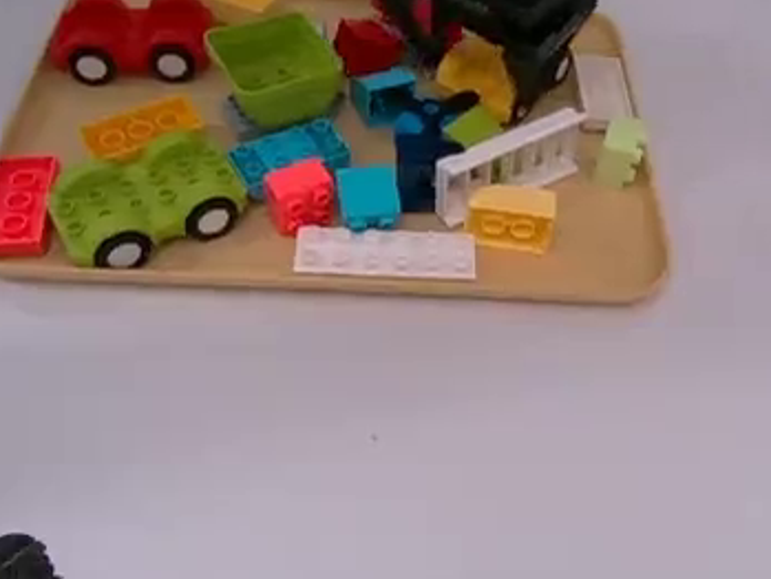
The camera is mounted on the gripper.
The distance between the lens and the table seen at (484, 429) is 41.7cm.
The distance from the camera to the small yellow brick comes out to 47.5cm.
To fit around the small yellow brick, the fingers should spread 4.8cm.
